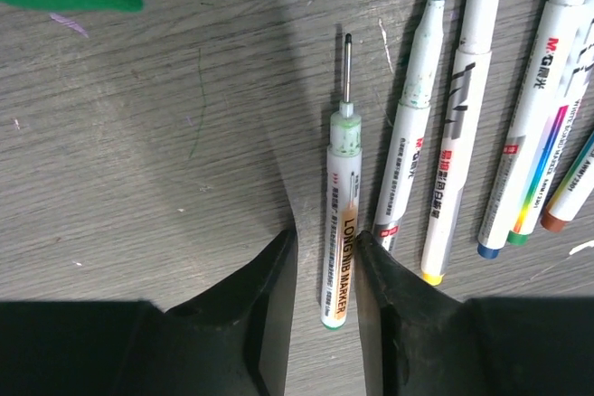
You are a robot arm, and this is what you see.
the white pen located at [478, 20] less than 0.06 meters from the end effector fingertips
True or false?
False
